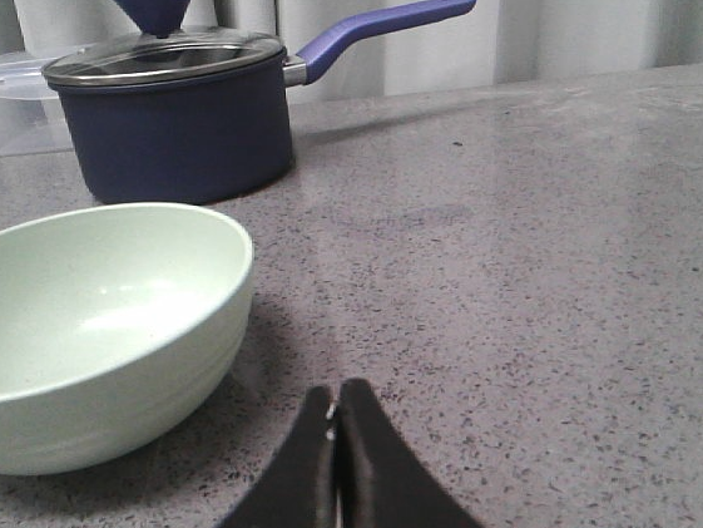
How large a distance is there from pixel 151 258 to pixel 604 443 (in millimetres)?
200

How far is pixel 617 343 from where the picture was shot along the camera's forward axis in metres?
0.254

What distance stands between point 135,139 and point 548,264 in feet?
0.865

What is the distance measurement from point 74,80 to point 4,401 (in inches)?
11.08

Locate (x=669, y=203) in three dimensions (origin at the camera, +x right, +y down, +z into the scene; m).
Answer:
(0.184, -0.035, 0.366)

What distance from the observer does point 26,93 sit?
528 mm

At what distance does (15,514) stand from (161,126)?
25.7cm

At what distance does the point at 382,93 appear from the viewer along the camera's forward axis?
0.668 meters

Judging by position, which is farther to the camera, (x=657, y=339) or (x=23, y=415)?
(x=657, y=339)

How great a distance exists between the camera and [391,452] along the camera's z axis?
8.7 centimetres

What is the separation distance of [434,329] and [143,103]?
9.34 inches

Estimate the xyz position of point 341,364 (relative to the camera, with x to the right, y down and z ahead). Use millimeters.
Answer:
(-4, 41, 255)

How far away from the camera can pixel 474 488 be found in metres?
0.194

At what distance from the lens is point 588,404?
22.3cm

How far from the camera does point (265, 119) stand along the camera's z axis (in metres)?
0.429

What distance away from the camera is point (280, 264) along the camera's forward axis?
0.339 meters

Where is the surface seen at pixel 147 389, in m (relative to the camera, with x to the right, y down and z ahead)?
(-0.060, 0.037, 0.179)

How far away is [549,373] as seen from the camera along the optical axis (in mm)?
240

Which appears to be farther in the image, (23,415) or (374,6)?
(374,6)

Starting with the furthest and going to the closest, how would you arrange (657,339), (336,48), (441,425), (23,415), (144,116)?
(336,48) > (144,116) > (657,339) > (441,425) > (23,415)

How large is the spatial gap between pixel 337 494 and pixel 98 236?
228 mm

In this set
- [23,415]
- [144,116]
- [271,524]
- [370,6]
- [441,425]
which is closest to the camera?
[271,524]

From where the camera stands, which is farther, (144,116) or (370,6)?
(370,6)
